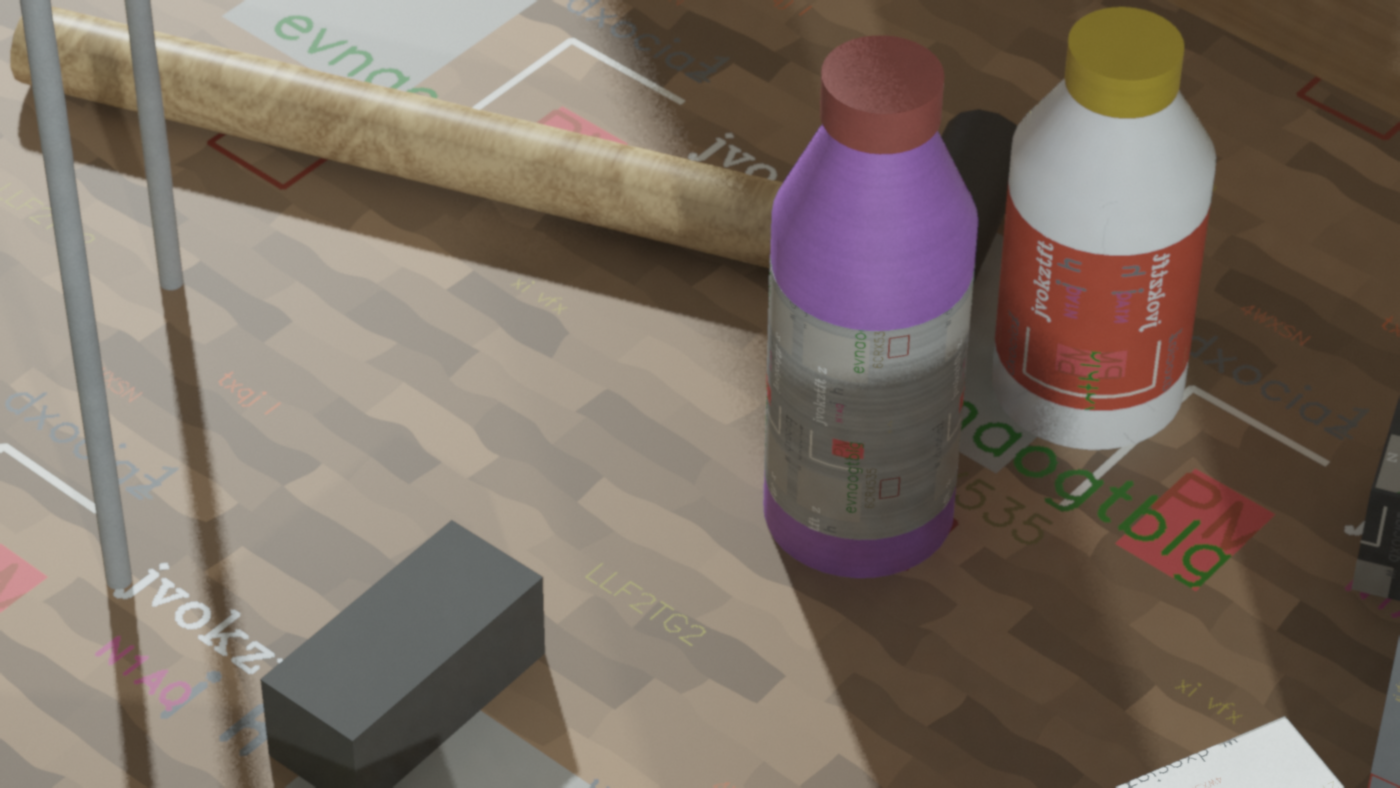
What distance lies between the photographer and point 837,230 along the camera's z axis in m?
0.932

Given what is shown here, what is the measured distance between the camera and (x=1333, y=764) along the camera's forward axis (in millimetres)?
965

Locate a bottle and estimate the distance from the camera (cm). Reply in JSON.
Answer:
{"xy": [1104, 240], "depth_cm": 99.1}

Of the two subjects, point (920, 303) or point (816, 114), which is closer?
point (920, 303)

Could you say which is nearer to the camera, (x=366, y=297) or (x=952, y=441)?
(x=952, y=441)

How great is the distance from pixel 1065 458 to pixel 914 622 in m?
0.076

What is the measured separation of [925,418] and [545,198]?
173mm

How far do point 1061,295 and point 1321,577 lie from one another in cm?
10.3

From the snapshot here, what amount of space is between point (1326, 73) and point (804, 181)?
350 mm

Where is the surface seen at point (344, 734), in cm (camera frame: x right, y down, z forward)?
(-8.8, 8.4, 93.0)

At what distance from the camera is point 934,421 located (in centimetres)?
97.7

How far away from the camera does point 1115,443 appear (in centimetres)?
104.4

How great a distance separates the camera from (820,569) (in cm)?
101.1

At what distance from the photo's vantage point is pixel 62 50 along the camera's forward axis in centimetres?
113.0

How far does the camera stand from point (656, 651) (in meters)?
0.990

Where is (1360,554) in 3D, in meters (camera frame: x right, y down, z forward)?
(0.175, 0.042, 0.997)

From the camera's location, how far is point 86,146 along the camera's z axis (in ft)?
3.714

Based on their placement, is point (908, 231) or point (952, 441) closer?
point (908, 231)
